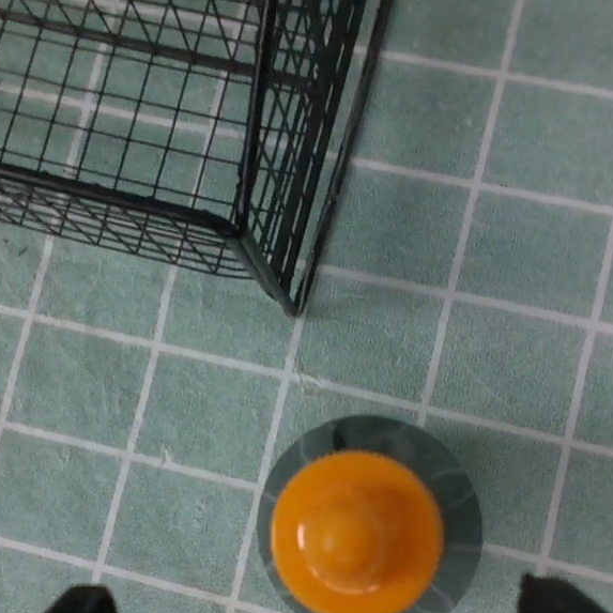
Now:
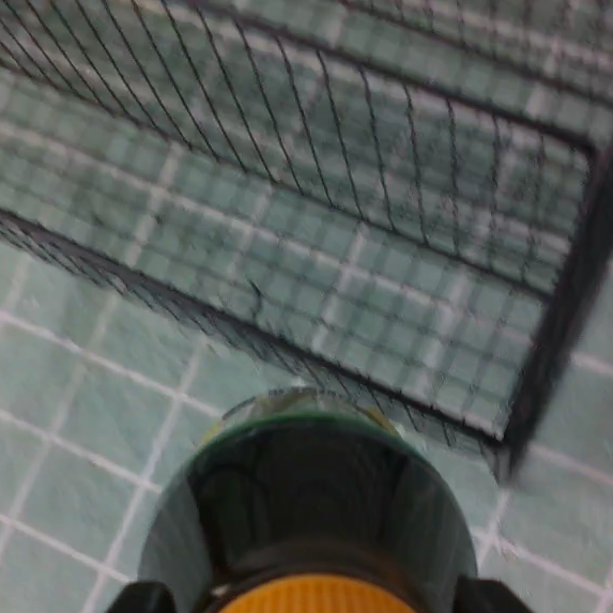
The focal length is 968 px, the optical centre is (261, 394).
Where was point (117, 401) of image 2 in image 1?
out of view
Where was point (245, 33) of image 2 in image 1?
out of view
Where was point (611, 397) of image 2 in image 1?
[399, 196]
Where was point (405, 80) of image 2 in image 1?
out of view
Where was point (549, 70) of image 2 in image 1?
out of view
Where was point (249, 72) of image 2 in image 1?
out of view
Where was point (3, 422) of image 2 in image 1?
out of view
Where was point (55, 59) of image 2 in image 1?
out of view
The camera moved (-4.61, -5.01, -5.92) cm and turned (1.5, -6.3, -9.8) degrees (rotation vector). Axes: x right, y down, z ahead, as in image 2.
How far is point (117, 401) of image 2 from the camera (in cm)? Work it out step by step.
In image 1: out of view, so can't triangulate
Depth by eye ≈ 43.1 cm
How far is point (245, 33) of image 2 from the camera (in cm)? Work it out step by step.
In image 1: out of view, so can't triangulate
Depth by eye ≈ 44.7 cm
